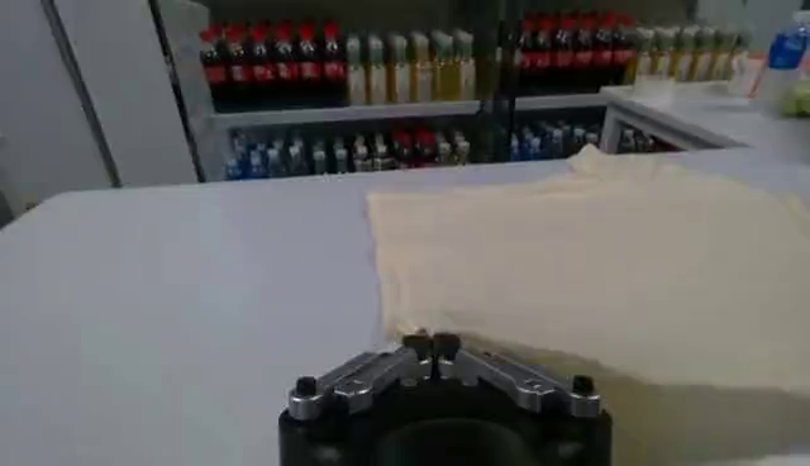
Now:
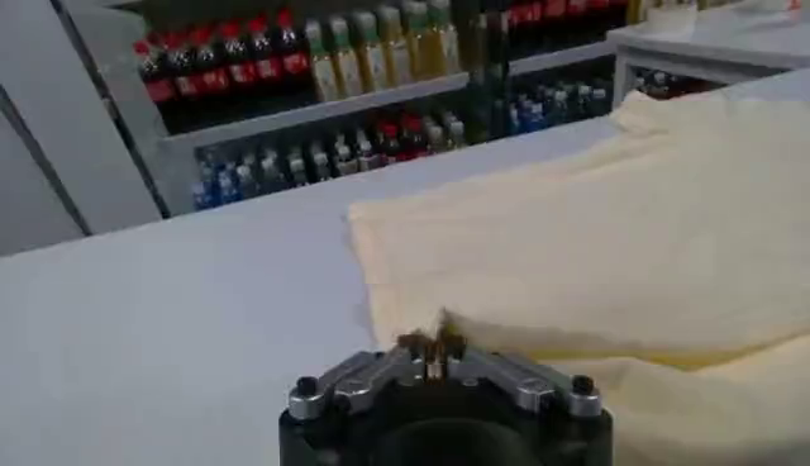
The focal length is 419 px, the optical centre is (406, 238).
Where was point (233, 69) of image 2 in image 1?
[280, 65]
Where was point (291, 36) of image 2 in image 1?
[334, 46]
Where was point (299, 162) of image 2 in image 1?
[321, 154]
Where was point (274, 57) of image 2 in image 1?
[316, 61]
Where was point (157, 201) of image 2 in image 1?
[197, 170]
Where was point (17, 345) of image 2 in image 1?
[140, 245]
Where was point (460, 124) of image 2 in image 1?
[466, 144]
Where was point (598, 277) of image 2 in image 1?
[516, 259]
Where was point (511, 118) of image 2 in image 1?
[512, 146]
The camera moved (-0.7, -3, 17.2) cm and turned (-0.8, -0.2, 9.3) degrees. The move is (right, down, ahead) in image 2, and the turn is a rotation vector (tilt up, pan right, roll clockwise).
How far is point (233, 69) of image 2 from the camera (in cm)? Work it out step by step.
Same point in image 1: (280, 65)
Lens distortion: small
Corrected for the turn = (280, 65) rotated by (0.8, 0.2, -9.3) degrees = (254, 81)
Parallax in x = 254 - 233 = 21 px
Pixels from centre = 254 - 406 = -152 px
Depth = (focal length * move right - pixels from centre * move ahead) / parallax = (419 * (-0.7) - (-152) * 17.2) / 21 = (-293.3 - (-2614.4)) / 21 = 2321.1 / 21 = 110.5 cm
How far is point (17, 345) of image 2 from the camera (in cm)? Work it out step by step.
Same point in image 1: (140, 245)
Lens distortion: small
Corrected for the turn = (140, 245) rotated by (0.8, 0.2, -9.3) degrees = (146, 282)
Parallax in x = 146 - 17 = 129 px
Pixels from centre = 146 - 406 = -260 px
Depth = (focal length * move right - pixels from centre * move ahead) / parallax = (419 * (-0.7) - (-260) * 17.2) / 129 = (-293.3 - (-4472)) / 129 = 4178.7 / 129 = 32.4 cm
